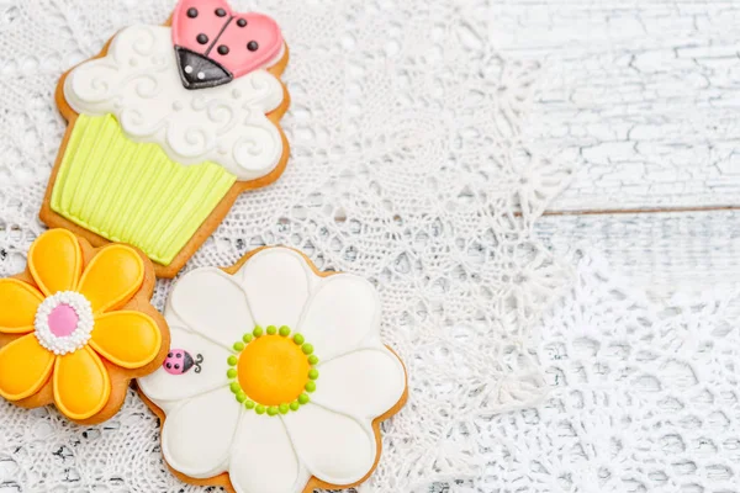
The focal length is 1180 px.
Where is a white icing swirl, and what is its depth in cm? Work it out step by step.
Position in the image: (178, 106)
Endpoints: (77, 67), (281, 146)
Apparent size = √((281 − 77)² + (146 − 67)²) = 219 px
True size ≈ 7.2 cm
Distance from the camera = focal length × true size / apparent size = 1180 × 7.2 / 219 = 38.8 cm
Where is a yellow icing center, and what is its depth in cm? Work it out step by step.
Position in the image: (273, 370)
Endpoints: (238, 362), (307, 377)
Apparent size = √((307 − 238)² + (377 − 362)²) = 71 px
True size ≈ 2.2 cm
Distance from the camera = focal length × true size / apparent size = 1180 × 2.2 / 71 = 36.6 cm
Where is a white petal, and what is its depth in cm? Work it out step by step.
Position in the image: (361, 383)
Endpoints: (311, 396), (405, 376)
Apparent size = √((405 − 311)² + (396 − 376)²) = 96 px
True size ≈ 3.0 cm
Distance from the camera = focal length × true size / apparent size = 1180 × 3.0 / 96 = 36.9 cm
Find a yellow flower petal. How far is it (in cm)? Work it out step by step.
Position in the image: (126, 338)
Endpoints: (93, 332), (160, 345)
Apparent size = √((160 − 93)² + (345 − 332)²) = 68 px
True size ≈ 2.1 cm
Distance from the camera = focal length × true size / apparent size = 1180 × 2.1 / 68 = 36.4 cm
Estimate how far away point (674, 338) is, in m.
0.391
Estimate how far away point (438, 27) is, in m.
0.415
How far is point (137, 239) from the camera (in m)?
0.380
